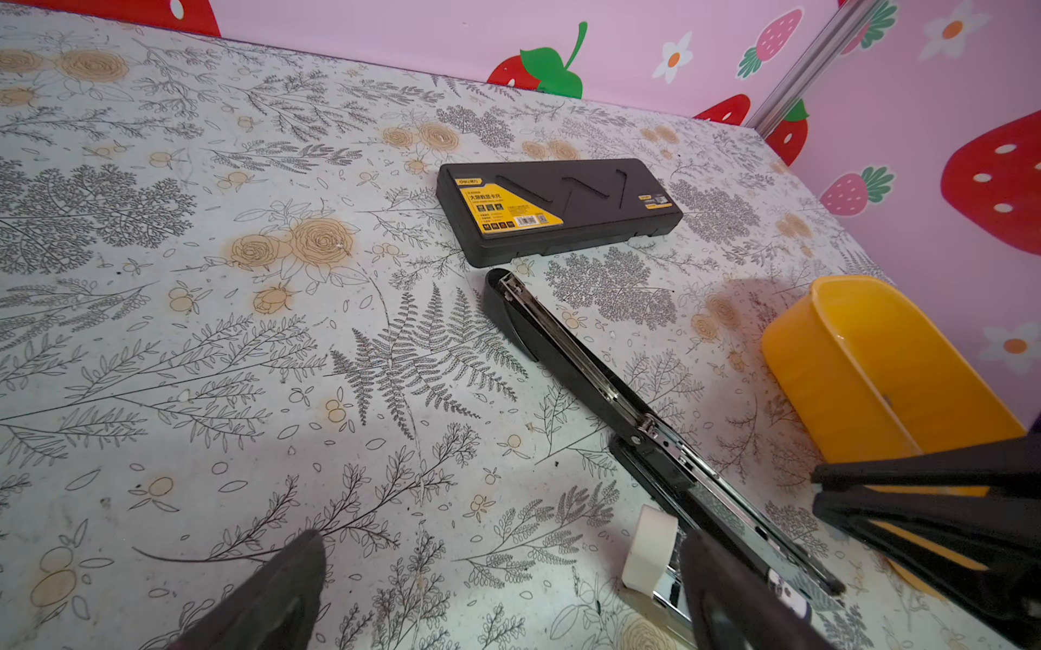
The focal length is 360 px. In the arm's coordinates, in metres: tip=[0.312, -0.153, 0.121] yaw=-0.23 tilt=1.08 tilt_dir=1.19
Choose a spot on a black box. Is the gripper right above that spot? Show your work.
Black box: at (591, 225)
Going straight down, the gripper lands at: (439, 578)
Gap right in the image ~ 0.110 m
Gap up in the image ~ 0.252 m
Image right, in the arm's axes = (cos(yaw), sin(yaw)) = (cos(-0.23), sin(-0.23)) = (0.974, -0.228)
Image up, in the arm's axes = (-sin(yaw), cos(yaw)) = (0.228, 0.974)
Move = gap right * image right + gap up * image up = 0.110 * (0.974, -0.228) + 0.252 * (0.228, 0.974) = (0.165, 0.220) m
Goal = tip + move = (0.312, -0.153) + (0.165, 0.220) = (0.477, 0.067) m
Length of the move = sqrt(0.165**2 + 0.220**2) = 0.275 m
Lined up (within 0.02 m)? 0.275 >= 0.02, so no
